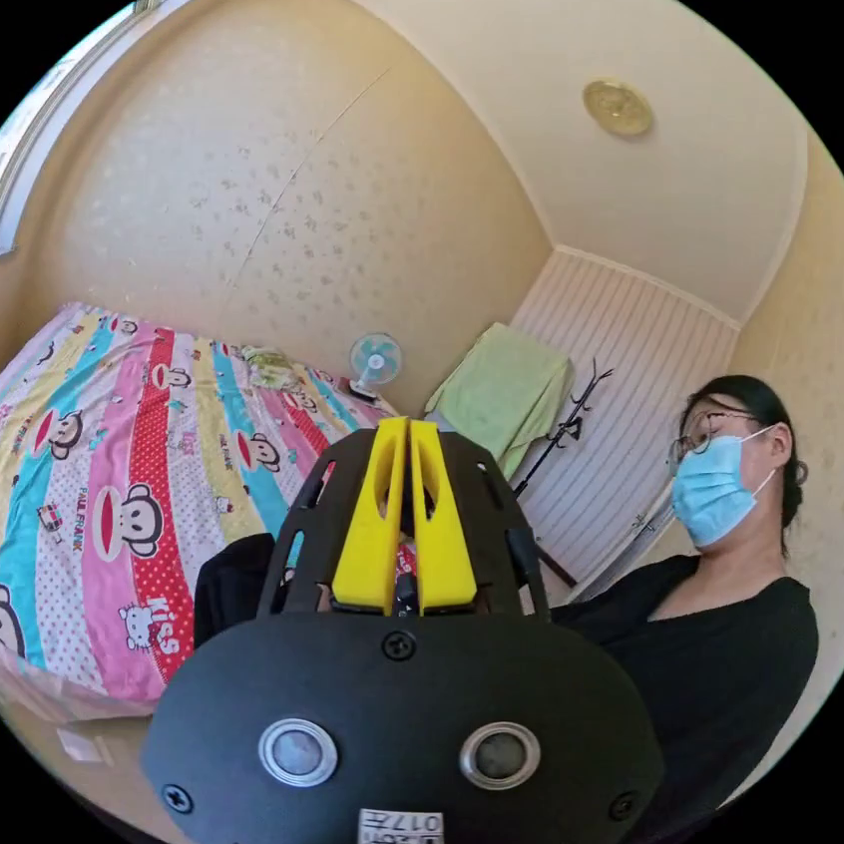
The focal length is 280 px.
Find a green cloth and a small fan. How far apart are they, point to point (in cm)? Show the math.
Green cloth: at (509, 388), depth: about 231.6 cm
Small fan: at (376, 358), depth: about 173.0 cm
Gap in the image plane: about 106.1 cm
Depth gap = 231.6 - 173.0 = 58.6 cm
Total distance = sqrt(gap in the image plane^2 + depth gap^2) = sqrt(106.1^2 + 58.6^2) = 121.2 cm
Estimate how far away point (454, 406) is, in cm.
254.4
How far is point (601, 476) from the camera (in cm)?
210.0
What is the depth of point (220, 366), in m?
1.141
